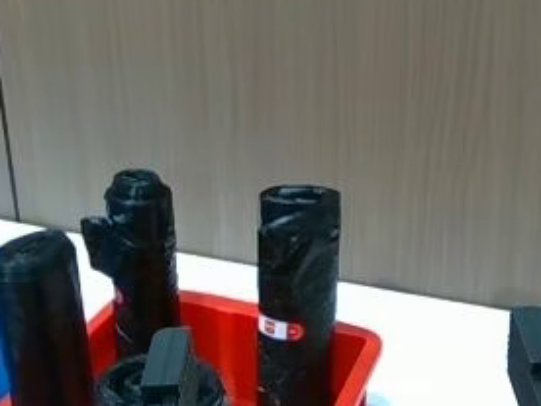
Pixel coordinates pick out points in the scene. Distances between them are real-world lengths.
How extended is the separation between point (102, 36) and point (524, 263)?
1.294 ft

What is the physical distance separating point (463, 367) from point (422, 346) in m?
0.038

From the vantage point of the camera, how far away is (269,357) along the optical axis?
0.451m

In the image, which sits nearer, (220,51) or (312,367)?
(312,367)

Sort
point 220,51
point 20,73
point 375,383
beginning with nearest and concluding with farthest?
point 375,383 < point 220,51 < point 20,73

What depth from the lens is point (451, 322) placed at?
0.611 m

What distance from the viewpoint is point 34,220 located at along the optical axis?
771 millimetres

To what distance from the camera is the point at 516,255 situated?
60.1cm

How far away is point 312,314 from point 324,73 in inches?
8.89

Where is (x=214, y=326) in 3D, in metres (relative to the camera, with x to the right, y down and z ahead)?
(-0.035, 0.078, 0.516)

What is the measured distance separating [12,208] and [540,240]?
49.3 cm

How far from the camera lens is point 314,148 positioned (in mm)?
628

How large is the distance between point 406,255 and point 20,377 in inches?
13.25

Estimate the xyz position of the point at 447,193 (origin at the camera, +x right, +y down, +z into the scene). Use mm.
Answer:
(139, -8, 600)

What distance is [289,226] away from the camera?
0.421 metres

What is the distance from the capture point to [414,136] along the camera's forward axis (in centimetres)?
59.1

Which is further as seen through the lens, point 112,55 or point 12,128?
point 12,128

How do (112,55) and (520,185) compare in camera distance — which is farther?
(112,55)

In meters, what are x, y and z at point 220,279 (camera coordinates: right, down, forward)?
(-0.041, 0.063, 0.680)

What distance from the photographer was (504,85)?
0.547 meters

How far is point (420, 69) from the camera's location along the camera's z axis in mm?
566

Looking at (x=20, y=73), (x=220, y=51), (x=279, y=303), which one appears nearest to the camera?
(x=279, y=303)

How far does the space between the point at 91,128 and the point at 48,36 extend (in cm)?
8.9
